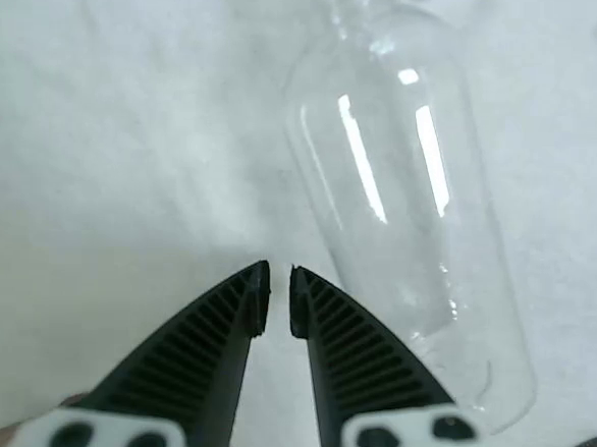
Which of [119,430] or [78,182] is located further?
[78,182]

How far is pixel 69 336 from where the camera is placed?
0.137 metres

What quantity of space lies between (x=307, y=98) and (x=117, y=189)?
0.197 feet

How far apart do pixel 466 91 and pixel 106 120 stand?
10.5 cm

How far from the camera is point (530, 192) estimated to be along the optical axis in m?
0.152

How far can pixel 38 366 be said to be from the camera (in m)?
0.137

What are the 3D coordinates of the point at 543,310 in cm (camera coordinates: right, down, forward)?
(8.8, 3.1, 16.4)

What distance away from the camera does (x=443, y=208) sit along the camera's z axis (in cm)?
15.1

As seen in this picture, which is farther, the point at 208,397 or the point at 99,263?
the point at 99,263

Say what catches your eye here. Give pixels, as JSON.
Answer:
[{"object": "clear bottle", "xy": [417, 210]}]

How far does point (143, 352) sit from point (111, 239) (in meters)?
0.047

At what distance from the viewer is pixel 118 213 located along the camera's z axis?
132mm

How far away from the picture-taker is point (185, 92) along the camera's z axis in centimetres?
12.8

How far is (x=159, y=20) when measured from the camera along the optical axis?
0.402 ft

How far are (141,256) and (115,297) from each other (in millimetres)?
15

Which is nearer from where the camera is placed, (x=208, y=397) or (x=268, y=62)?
(x=208, y=397)

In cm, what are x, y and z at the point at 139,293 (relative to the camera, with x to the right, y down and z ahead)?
(-4.8, 2.1, 13.8)

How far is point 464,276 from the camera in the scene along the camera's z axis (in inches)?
6.27
